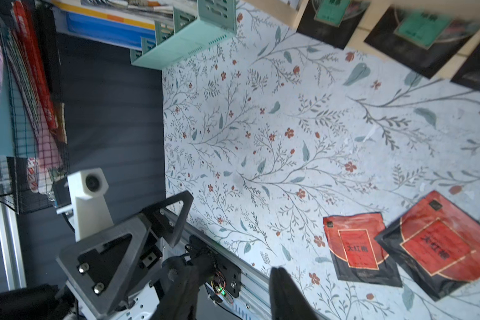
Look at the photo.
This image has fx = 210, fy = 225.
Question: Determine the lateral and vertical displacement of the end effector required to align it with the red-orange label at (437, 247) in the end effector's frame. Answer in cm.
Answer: 22.1 to the right, then 9.7 down

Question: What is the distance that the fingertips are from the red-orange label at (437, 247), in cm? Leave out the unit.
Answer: 26.4

